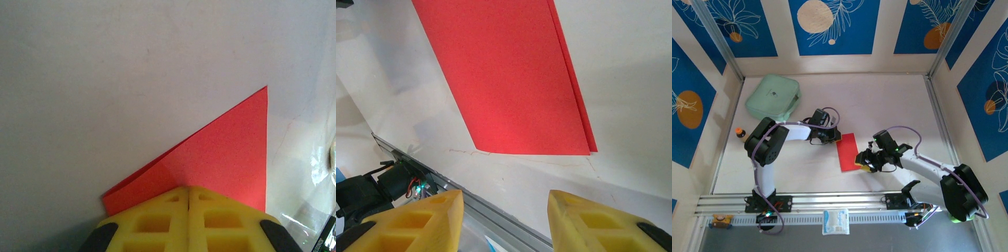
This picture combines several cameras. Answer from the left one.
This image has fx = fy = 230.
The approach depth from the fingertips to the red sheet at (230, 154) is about 25 mm.
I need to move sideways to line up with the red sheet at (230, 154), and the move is 21 mm to the right.
